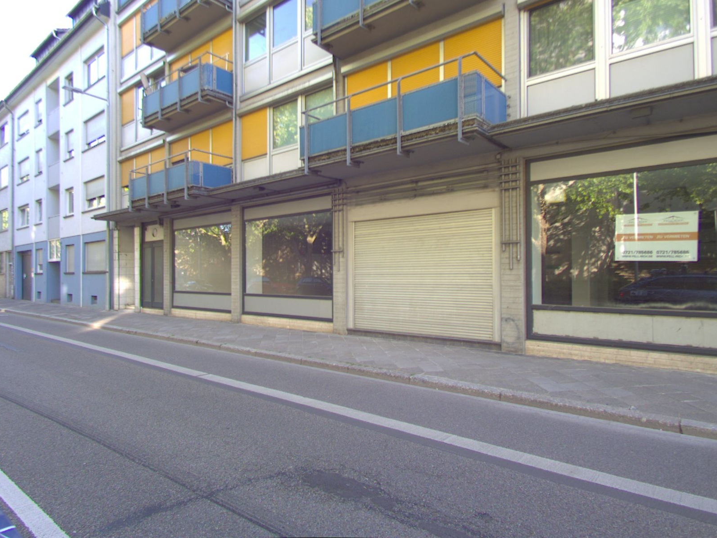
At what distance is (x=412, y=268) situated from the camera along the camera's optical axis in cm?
949

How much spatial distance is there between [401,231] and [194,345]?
5.40 metres

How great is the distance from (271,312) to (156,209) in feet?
17.3

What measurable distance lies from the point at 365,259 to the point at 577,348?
455 centimetres

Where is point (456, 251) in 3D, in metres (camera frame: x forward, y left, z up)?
(8.90, -1.91, 0.33)

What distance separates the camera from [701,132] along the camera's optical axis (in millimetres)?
6685

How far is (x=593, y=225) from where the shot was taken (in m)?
12.5

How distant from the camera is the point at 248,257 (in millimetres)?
13090

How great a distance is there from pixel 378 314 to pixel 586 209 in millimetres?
6480

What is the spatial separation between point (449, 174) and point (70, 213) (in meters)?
21.0

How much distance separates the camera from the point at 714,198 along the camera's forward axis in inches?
397

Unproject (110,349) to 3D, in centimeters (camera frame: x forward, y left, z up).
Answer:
(943, 545, -173)

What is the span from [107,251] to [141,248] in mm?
2381

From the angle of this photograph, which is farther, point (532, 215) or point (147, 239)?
point (147, 239)

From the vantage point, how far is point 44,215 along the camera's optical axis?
23456 millimetres

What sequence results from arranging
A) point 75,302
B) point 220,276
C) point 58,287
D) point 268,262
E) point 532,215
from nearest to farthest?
1. point 532,215
2. point 220,276
3. point 268,262
4. point 75,302
5. point 58,287

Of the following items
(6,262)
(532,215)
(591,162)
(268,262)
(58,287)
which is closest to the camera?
(591,162)

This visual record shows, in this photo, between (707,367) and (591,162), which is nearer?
(707,367)

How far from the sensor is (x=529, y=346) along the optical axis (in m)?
8.06

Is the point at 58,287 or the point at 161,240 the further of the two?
the point at 58,287

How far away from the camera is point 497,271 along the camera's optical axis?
839 centimetres

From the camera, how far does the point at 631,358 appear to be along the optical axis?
7135 millimetres

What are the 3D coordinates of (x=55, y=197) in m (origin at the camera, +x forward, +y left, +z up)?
(23.80, 16.93, 3.93)
